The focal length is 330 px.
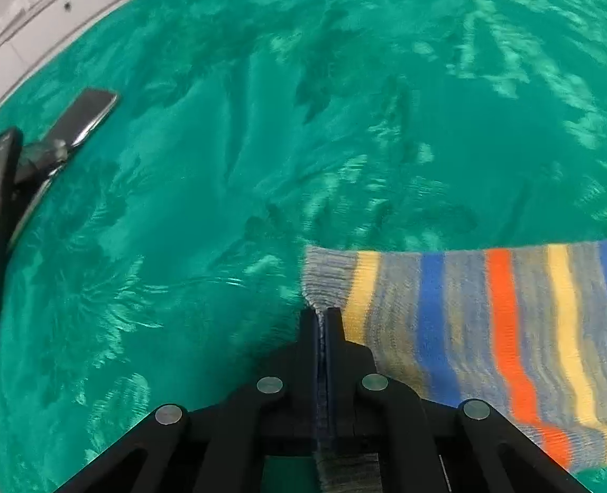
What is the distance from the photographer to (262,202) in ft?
0.452

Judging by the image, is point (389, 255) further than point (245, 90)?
No

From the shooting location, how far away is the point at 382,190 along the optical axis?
13.1cm

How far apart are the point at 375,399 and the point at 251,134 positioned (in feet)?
0.439

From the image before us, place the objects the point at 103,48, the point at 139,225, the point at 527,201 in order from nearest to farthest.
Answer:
the point at 527,201, the point at 139,225, the point at 103,48

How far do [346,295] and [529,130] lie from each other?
13.1cm

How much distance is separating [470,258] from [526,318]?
0.105 feet

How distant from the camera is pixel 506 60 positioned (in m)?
0.161

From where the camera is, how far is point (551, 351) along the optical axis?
8.9 cm

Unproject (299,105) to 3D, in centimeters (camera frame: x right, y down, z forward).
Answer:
(-0.2, -7.3, 16.0)

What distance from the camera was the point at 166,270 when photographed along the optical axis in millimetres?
131

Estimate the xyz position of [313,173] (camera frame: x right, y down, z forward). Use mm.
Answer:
(4, -32, 140)

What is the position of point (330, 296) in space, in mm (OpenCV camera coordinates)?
(9, 18, 116)

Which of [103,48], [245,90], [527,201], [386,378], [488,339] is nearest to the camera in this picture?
[386,378]

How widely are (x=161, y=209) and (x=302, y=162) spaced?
0.070m

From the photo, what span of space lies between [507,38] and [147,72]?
0.279 metres

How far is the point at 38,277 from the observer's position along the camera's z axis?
0.469 feet

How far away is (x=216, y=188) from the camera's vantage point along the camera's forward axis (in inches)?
5.70

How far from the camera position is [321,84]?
0.539ft

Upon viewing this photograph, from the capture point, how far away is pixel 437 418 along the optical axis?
0.065 meters

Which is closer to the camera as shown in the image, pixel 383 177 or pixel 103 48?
pixel 383 177

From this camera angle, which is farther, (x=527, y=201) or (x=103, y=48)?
(x=103, y=48)

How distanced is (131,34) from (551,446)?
444mm
